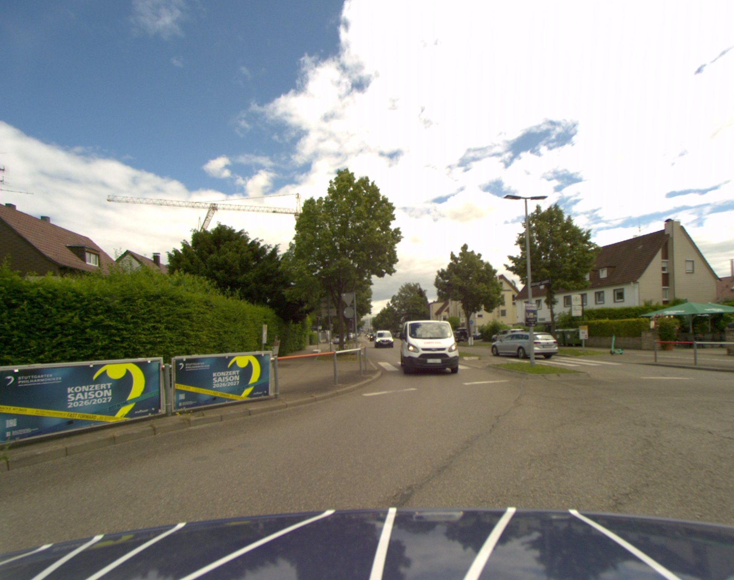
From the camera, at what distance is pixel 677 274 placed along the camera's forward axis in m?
33.6

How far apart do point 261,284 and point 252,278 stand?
62cm

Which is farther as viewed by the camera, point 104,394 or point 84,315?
point 84,315

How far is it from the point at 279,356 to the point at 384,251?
9.00 m

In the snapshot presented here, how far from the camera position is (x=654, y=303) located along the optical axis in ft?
109

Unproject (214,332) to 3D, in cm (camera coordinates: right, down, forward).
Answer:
(-483, 140, 1166)

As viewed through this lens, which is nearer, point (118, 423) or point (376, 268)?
point (118, 423)

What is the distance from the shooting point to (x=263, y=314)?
664 inches

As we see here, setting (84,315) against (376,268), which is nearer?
(84,315)

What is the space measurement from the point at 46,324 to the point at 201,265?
1297cm

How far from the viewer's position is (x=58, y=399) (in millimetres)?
4960

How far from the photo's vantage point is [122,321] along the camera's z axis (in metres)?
8.48

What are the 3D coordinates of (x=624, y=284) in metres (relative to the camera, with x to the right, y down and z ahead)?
(26.99, -0.62, 35.00)

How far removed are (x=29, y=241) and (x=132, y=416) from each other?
25.0 meters

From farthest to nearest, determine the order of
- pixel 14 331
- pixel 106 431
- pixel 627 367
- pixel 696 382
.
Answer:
1. pixel 627 367
2. pixel 696 382
3. pixel 14 331
4. pixel 106 431

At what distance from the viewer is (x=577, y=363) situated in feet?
53.1

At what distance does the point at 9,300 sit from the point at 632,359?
2211cm

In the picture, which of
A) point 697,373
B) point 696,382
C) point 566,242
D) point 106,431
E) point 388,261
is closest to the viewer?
point 106,431

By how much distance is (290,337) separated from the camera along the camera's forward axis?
22.3 m

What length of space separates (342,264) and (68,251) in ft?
70.3

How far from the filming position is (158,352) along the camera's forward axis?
349 inches

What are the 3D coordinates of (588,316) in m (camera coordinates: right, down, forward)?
(19.25, 2.27, 28.95)

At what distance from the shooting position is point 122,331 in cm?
840
